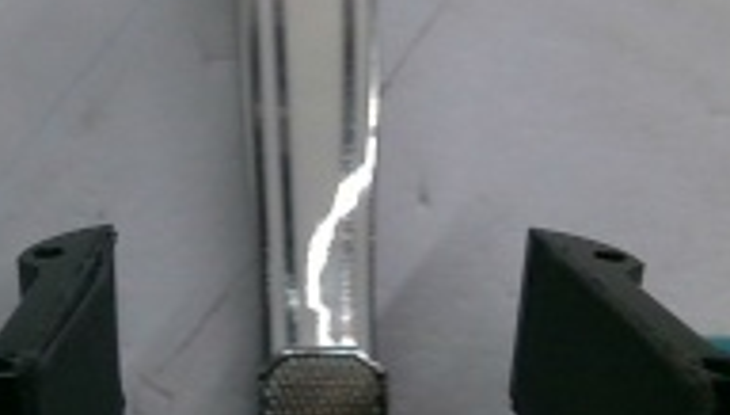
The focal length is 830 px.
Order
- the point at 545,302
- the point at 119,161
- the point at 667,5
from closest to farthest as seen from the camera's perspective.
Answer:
the point at 545,302 < the point at 119,161 < the point at 667,5

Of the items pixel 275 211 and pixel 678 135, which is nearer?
pixel 275 211

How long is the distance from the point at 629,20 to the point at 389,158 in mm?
44

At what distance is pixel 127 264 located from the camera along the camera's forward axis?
4.32 inches

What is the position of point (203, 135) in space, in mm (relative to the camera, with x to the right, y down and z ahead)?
(-23, -10, 117)

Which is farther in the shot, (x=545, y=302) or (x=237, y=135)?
(x=237, y=135)

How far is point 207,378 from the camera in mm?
108

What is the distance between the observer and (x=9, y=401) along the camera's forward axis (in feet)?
0.204

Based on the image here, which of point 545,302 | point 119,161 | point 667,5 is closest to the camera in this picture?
point 545,302

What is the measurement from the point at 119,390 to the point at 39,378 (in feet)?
0.139

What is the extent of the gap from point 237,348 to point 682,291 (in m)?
0.064

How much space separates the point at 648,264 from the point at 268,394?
0.196 ft

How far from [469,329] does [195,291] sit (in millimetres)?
38

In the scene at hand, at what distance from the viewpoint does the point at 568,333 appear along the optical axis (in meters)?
0.087

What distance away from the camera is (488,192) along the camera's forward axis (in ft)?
0.404

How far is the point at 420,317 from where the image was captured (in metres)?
0.116

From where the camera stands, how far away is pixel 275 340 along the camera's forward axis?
10.2 centimetres

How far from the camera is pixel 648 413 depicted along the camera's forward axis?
0.074 metres

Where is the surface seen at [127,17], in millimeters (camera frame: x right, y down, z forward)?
(-35, -28, 119)

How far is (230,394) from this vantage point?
10.8 cm

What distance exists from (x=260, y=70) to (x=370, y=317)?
3.4 centimetres

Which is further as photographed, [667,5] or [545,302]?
[667,5]

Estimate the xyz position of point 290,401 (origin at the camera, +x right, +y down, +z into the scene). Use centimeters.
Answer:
(-0.9, 2.4, 10.0)
